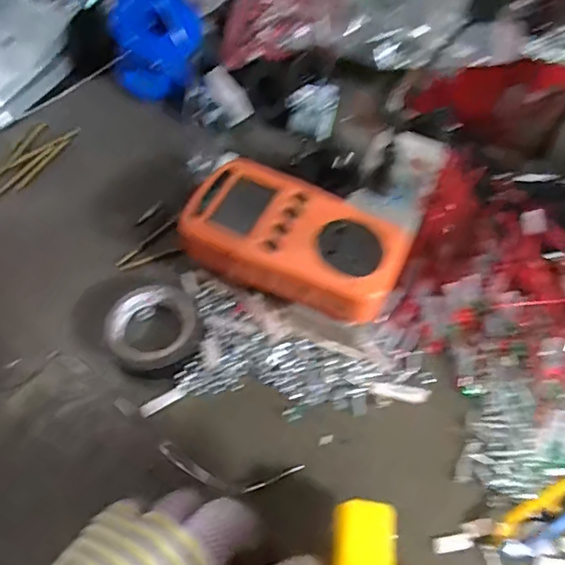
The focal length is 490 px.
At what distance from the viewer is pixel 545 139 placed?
0.41m

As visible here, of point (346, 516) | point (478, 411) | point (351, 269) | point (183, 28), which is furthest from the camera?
point (183, 28)

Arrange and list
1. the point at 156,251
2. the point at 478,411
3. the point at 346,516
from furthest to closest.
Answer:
the point at 156,251, the point at 478,411, the point at 346,516

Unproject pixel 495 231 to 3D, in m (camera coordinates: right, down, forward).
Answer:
(0.148, -0.035, 0.340)

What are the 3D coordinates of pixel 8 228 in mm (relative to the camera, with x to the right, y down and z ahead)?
(-197, -39, 352)

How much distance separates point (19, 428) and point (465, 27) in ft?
1.36

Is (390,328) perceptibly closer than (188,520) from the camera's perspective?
No

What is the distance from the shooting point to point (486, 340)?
31.6 centimetres

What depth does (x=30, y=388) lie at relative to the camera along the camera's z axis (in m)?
0.29

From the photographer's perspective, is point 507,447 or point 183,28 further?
point 183,28

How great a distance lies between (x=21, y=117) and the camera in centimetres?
40.8

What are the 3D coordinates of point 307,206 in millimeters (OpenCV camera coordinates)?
(15, -46, 299)

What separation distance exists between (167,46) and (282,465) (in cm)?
33.0

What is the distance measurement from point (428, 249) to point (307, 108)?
160 millimetres

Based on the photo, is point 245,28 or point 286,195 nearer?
point 286,195

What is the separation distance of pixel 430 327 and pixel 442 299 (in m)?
0.02

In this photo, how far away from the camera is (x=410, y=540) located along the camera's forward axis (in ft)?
0.88

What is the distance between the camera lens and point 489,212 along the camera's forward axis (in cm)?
34.6

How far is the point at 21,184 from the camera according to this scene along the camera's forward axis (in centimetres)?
37.6

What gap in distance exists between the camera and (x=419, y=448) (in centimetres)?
29.4

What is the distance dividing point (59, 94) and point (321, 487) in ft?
1.25

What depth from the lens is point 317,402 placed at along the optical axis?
303 mm

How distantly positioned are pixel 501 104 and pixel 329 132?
0.14 meters
